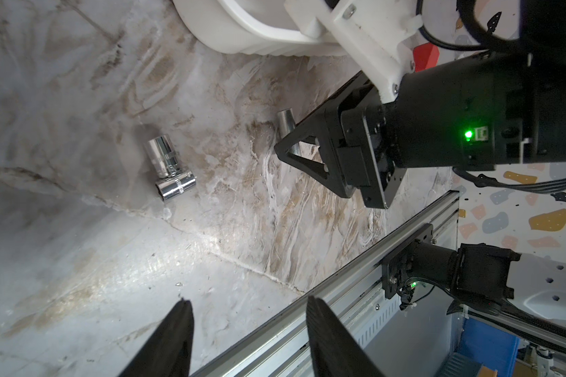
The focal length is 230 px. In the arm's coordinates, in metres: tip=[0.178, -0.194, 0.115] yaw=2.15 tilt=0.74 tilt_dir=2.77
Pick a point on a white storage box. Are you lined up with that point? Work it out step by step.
White storage box: at (229, 21)
Where the gripper would land if lowered vertically: (172, 244)
Gap right in the picture ≈ 0.016 m
Gap up in the picture ≈ 0.133 m
Picture right, in the arm's axes = (cos(yaw), sin(yaw)) = (cos(2.15), sin(2.15)) = (-0.547, 0.837)
Picture up, in the arm's axes = (-sin(yaw), cos(yaw)) = (-0.837, -0.547)
Move = gap right × picture right + gap up × picture up = 0.016 × (-0.547, 0.837) + 0.133 × (-0.837, -0.547) = (-0.120, -0.059) m
Goal = tip + move = (0.178, -0.194) + (-0.120, -0.059) = (0.058, -0.253) m
Distance to move = √((-0.120)² + (-0.059)²) = 0.134 m
Lined up (within 0.02 m)? 0.134 ≥ 0.02, so no
